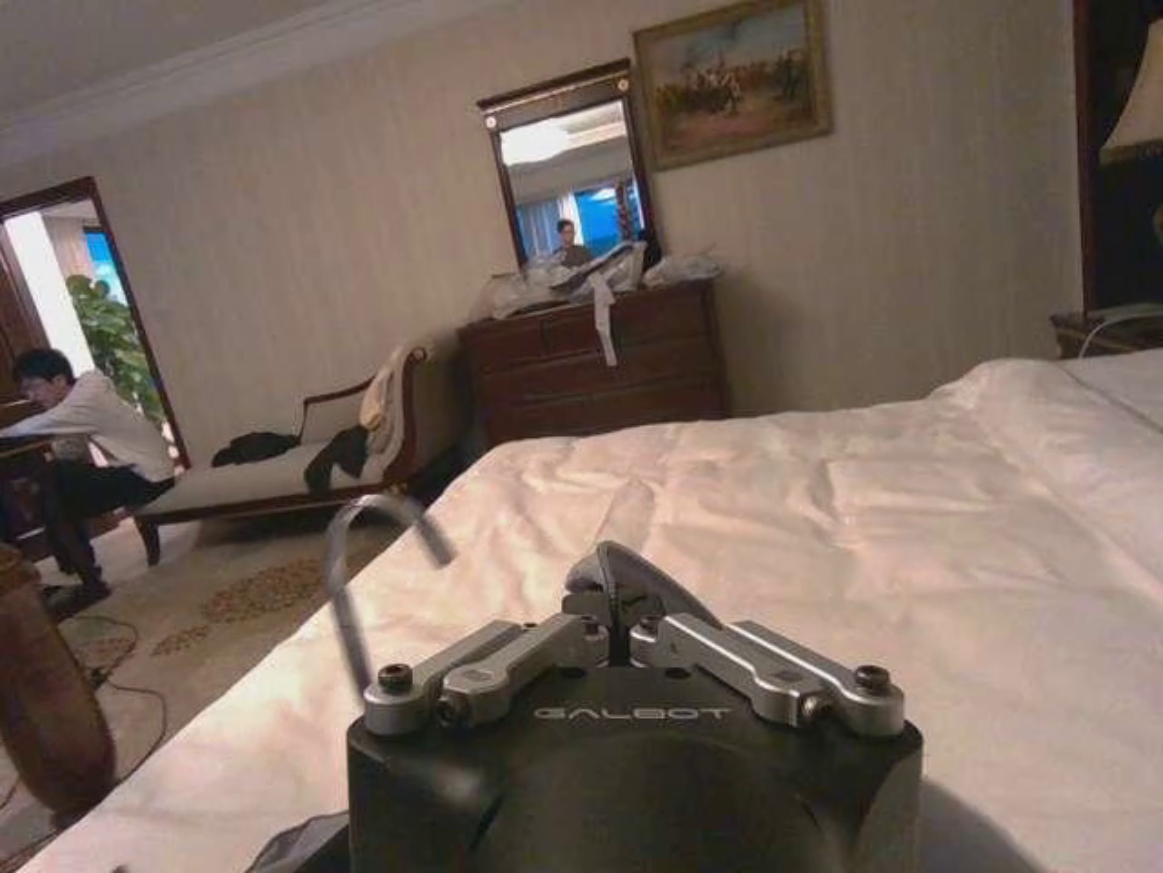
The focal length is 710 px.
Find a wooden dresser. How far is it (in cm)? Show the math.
Location: (542, 381)
Opposite edges: (473, 384), (719, 347)
Apparent size = √((719 − 473)² + (384 − 347)²) = 249 px
Real size ≈ 114.6 cm
Distance = focal length × real size / apparent size = 710 × 114.6 / 249 = 326.8 cm
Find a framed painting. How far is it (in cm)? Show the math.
Location: (733, 73)
Opposite edges: (645, 98), (823, 60)
Apparent size = √((823 − 645)² + (98 − 60)²) = 182 px
Real size ≈ 79.9 cm
Distance = focal length × real size / apparent size = 710 × 79.9 / 182 = 311.7 cm
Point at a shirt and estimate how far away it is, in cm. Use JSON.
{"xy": [91, 410], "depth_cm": 329.5}
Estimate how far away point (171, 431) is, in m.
4.413
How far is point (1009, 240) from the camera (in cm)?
318.0
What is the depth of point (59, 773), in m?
0.833
